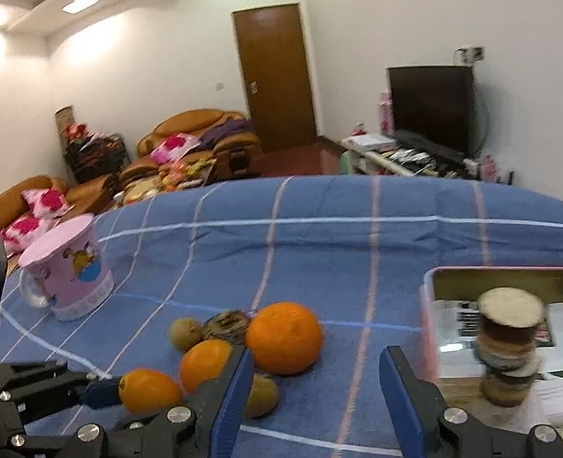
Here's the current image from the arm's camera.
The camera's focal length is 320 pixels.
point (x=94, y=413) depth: 6.6 in
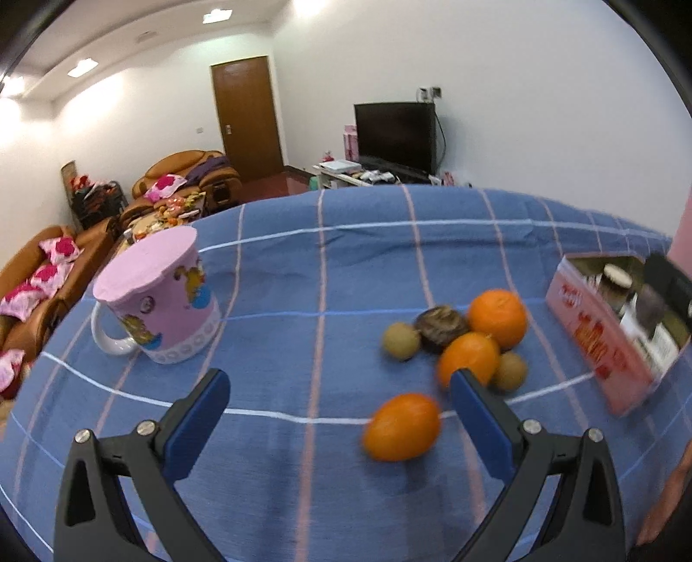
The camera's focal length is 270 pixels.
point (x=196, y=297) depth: 7.2 in
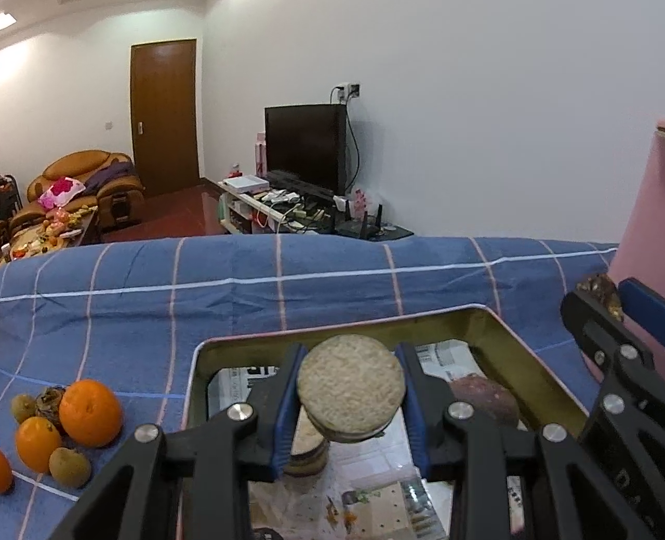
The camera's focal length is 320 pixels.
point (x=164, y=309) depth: 9.0 in
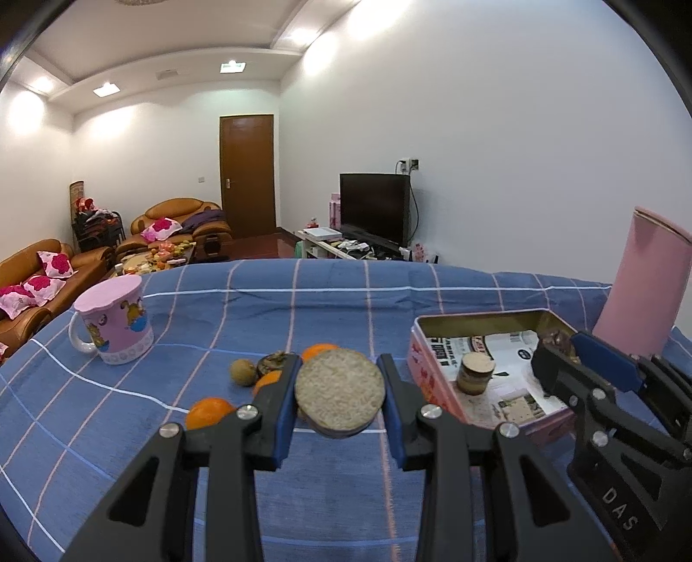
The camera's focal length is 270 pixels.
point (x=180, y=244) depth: 77.5 in
